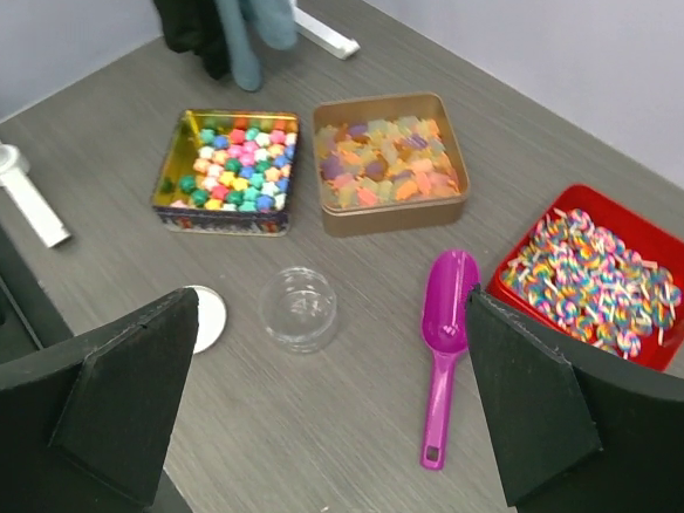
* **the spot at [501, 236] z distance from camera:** 58.3 cm
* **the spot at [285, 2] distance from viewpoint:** 60.9 cm
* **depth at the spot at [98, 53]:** 80.0 cm
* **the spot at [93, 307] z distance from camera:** 55.4 cm
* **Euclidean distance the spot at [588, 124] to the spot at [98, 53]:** 82.1 cm
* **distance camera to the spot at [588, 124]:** 65.4 cm
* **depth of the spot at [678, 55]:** 51.4 cm
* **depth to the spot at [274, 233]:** 58.9 cm
